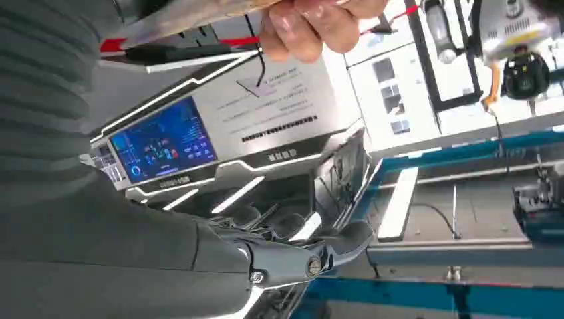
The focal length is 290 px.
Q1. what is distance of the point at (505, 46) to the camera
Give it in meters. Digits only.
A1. 1.267

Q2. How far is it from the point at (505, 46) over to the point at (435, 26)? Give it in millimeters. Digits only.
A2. 322

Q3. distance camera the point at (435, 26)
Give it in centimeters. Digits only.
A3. 141.7

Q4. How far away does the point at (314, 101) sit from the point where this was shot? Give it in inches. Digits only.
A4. 179.9

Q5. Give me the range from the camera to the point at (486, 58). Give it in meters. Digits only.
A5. 1.348

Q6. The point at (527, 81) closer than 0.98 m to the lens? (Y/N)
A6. N

